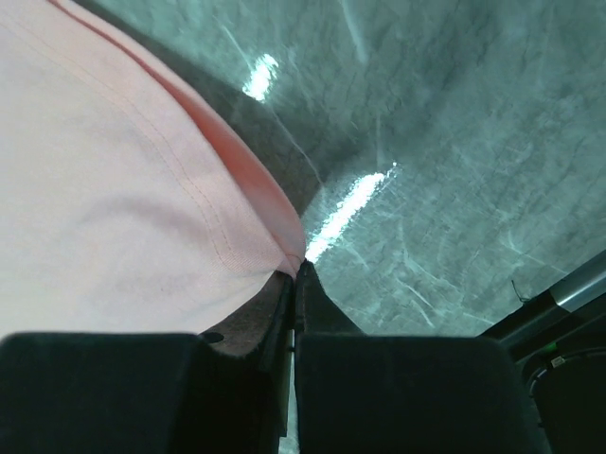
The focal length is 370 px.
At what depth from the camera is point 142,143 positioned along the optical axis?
16.4 centimetres

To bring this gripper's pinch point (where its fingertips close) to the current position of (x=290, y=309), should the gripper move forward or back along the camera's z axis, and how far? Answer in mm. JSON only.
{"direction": "back", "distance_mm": 47}

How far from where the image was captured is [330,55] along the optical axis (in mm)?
145

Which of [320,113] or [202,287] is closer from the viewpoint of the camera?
[320,113]

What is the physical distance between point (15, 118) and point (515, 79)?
8.59 inches

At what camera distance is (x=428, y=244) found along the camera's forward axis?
185 mm

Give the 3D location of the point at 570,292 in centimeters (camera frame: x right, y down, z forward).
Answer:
(13.1, 3.4, 18.6)

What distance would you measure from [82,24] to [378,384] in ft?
0.58

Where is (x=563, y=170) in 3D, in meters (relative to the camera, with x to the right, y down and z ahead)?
(0.105, -0.023, 0.153)

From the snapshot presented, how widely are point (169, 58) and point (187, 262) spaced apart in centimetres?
9.8

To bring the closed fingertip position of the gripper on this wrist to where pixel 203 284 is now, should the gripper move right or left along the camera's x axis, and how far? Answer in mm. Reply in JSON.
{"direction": "left", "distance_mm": 52}

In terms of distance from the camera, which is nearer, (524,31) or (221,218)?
(524,31)

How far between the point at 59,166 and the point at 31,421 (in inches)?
7.52

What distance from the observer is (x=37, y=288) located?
0.728ft

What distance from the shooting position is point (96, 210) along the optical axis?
19.1cm

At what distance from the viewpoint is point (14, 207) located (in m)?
0.20

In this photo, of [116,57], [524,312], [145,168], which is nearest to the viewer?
[116,57]

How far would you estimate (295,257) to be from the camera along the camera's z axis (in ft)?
0.51

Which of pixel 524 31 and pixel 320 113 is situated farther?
pixel 320 113

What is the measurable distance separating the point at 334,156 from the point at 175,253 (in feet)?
0.32

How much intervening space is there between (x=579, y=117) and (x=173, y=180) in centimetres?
16.9

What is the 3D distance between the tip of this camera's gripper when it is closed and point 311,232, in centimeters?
4.7

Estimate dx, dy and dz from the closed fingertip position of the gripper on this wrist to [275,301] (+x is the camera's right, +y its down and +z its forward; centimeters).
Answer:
(-0.4, 0.2, -4.7)

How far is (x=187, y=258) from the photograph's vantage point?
0.19m

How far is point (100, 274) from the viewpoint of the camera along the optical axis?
8.24 inches

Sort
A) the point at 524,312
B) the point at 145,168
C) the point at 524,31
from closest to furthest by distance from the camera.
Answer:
the point at 524,31 < the point at 145,168 < the point at 524,312

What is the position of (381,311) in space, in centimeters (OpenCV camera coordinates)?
(4.1, 5.0, 21.6)
